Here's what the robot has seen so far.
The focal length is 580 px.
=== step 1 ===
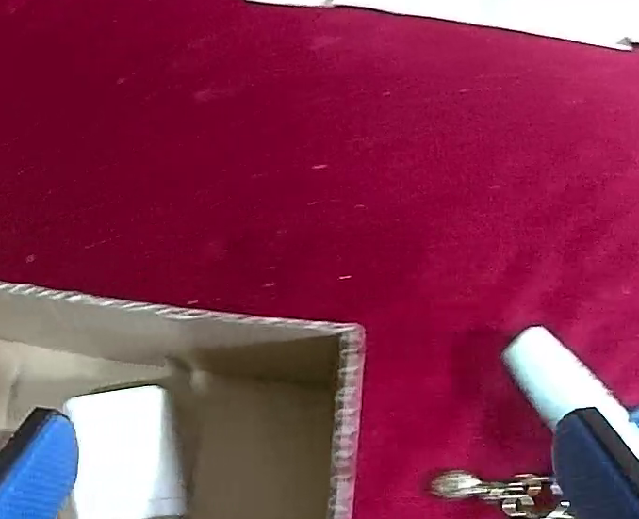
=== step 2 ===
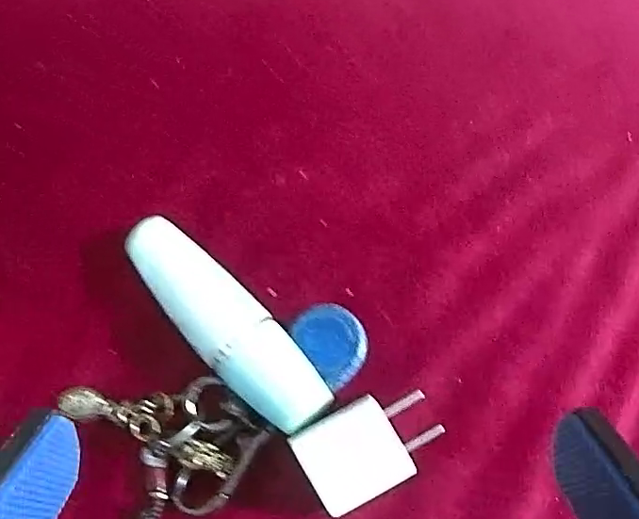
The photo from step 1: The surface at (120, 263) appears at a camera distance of 25.7 centimeters.
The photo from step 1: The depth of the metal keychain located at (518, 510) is 20.5 centimeters.
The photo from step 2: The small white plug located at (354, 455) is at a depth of 16.2 centimeters.
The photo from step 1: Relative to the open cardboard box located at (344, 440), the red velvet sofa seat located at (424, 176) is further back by 11.5 centimeters.
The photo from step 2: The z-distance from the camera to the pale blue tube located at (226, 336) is 17.7 centimeters.
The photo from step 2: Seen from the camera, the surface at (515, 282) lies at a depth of 20.8 centimeters.
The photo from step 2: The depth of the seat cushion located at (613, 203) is 22.1 centimeters.
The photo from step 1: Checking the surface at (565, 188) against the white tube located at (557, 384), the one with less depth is the white tube located at (557, 384).
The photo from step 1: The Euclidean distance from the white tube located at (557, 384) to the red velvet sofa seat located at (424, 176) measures 11.7 centimeters.
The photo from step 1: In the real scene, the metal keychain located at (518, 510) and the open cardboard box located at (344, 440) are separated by 9.9 centimeters, point to point.
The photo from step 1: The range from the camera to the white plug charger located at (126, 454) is 19.4 centimeters.
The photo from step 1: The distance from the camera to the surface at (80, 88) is 30.8 centimeters.
